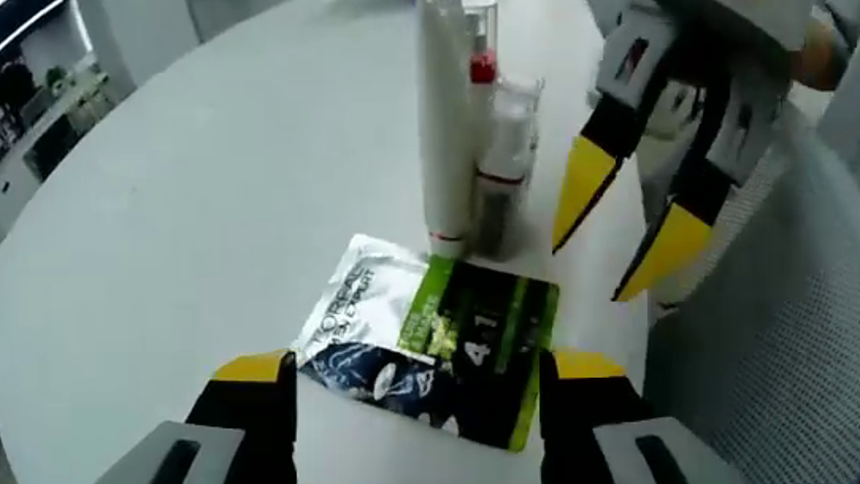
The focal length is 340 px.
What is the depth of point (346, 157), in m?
0.339
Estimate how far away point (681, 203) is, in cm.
9.7
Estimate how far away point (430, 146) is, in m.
0.167
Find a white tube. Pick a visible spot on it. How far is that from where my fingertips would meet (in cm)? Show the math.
Where the fingertips would meet: pixel (399, 340), depth ~ 12.4 cm
White tube: pixel (443, 103), depth ~ 14.5 cm
Ahead = object depth - fingertip depth = 14.5 - 12.4 = 2.1 cm
Right of the fingertips ~ 1.9 cm
Down from the fingertips ~ -9.8 cm
Straight-line distance = sqrt(ahead**2 + right**2 + down**2) = sqrt(2.1**2 + 1.9**2 + (-9.8)**2) = 10.2 cm
